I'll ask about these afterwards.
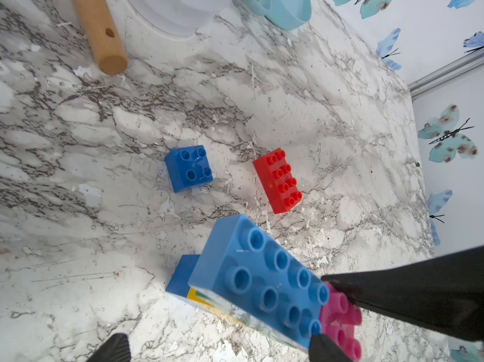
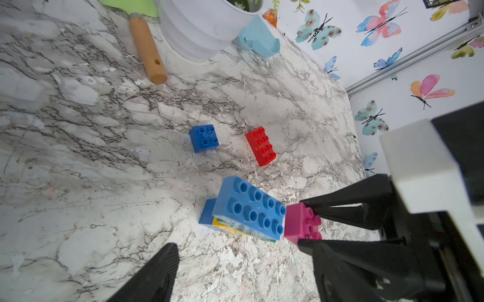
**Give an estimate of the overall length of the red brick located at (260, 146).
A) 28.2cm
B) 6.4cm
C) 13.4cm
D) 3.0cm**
B

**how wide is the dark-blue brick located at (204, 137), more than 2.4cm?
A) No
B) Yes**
B

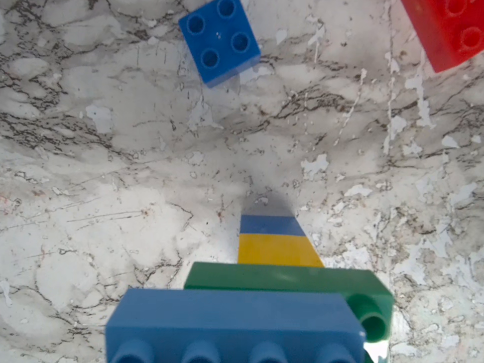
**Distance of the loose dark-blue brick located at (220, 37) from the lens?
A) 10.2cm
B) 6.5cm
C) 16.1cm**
C

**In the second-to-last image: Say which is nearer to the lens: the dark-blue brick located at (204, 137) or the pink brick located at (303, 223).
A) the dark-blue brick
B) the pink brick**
B

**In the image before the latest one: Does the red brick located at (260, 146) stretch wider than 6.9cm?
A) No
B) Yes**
A

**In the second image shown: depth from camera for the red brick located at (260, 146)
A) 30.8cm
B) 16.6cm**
A

